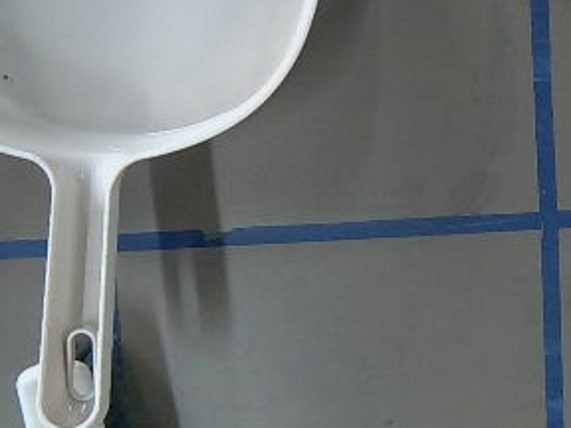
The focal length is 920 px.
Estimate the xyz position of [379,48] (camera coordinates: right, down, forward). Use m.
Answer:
(0.050, -0.089, 0.491)

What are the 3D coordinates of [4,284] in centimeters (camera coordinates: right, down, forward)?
(-15.3, 3.9, 53.1)

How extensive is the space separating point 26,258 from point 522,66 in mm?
290

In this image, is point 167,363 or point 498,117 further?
point 167,363

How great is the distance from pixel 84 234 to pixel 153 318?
8.9 centimetres

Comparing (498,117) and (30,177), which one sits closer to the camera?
(498,117)

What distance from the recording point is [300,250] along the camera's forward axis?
50.7cm

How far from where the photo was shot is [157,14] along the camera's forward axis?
1.658ft

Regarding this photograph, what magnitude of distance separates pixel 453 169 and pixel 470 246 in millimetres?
44

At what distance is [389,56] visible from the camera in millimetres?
491

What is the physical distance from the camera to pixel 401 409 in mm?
507

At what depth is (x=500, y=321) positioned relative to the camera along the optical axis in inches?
19.50

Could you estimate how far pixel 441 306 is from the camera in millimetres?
499

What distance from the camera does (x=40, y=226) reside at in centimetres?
52.6

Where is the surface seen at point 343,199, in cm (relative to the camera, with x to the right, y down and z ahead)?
(3.2, -0.8, 50.2)

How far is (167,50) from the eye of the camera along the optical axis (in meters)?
0.507

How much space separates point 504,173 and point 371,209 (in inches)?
2.96

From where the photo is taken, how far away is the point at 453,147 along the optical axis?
491 millimetres

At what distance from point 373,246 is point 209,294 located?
0.095 metres

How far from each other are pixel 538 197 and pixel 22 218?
282 mm
